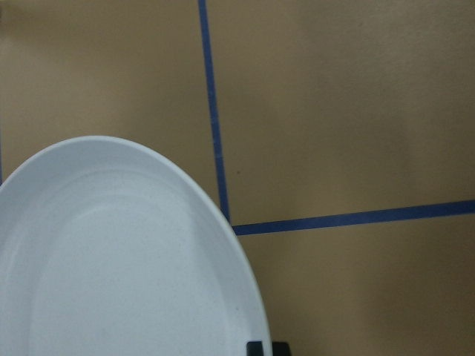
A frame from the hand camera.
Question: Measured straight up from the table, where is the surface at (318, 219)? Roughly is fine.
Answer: 0 millimeters

